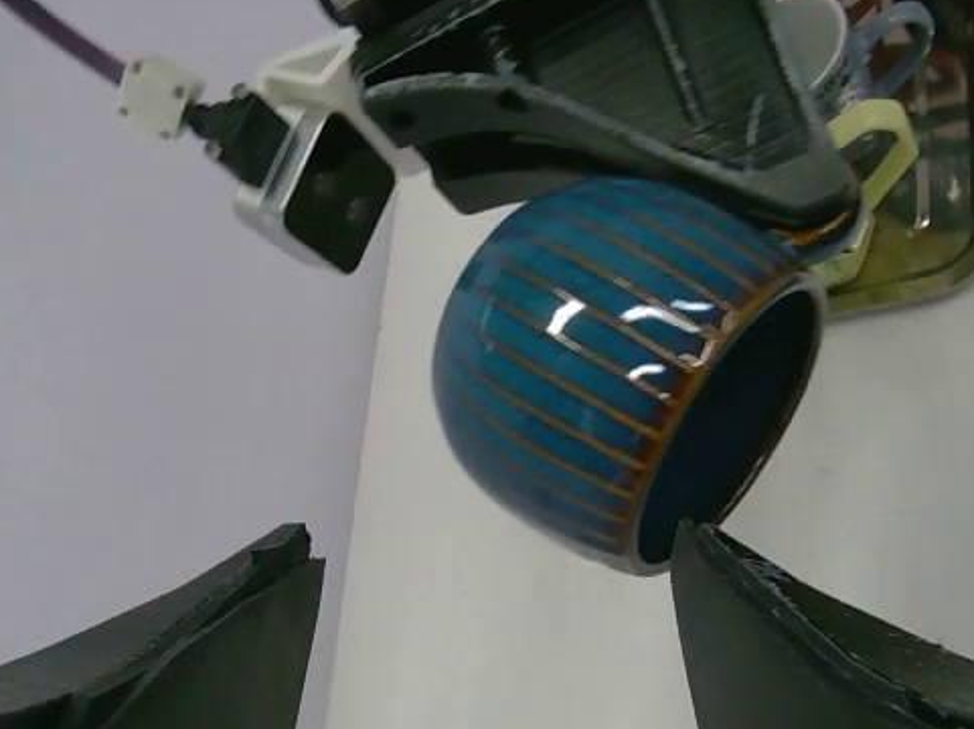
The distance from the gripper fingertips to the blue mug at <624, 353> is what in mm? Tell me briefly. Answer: My estimate: 43 mm.
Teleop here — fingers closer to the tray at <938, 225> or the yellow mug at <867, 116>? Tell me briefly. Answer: Should be the yellow mug.
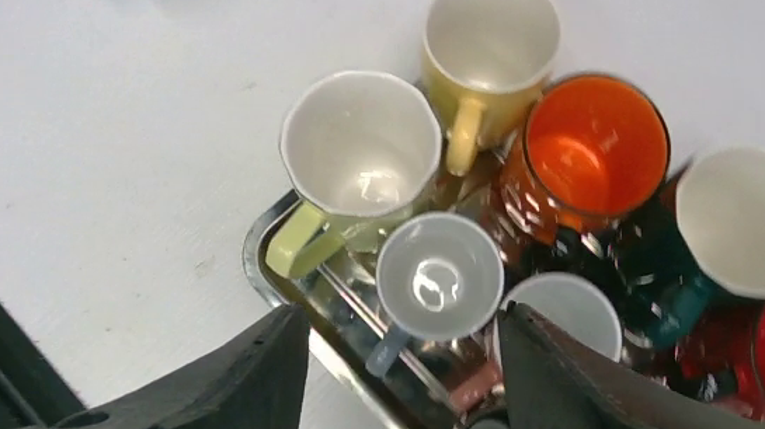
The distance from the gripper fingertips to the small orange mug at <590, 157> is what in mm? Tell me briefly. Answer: My estimate: 291 mm.
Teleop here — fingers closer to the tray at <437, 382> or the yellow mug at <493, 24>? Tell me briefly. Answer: Should be the tray.
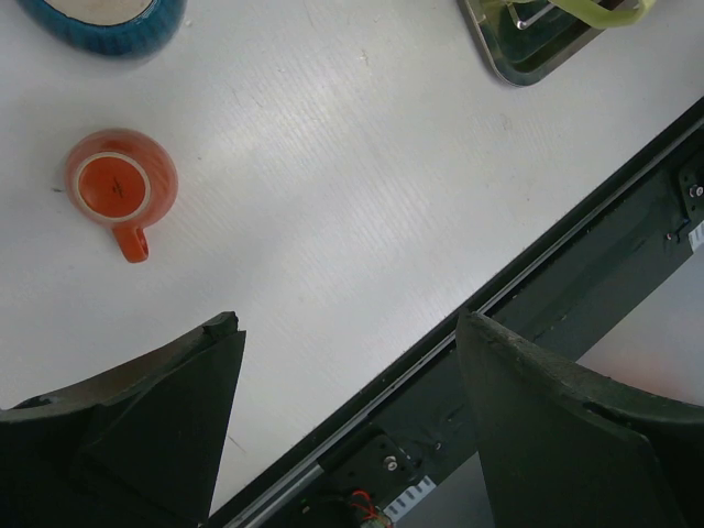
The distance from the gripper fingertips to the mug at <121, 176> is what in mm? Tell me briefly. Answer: My estimate: 167 mm.
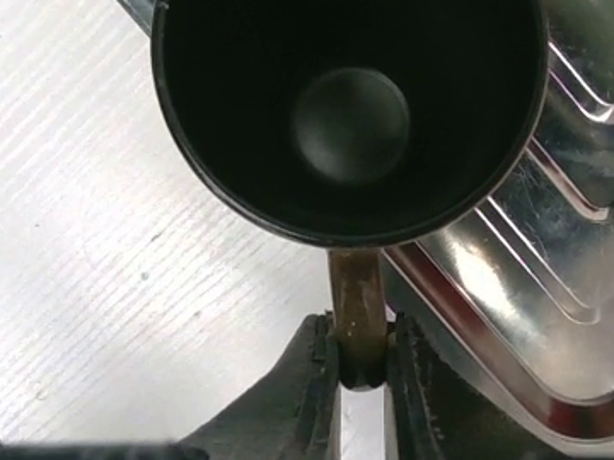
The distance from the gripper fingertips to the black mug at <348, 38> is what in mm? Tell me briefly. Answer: My estimate: 67 mm.
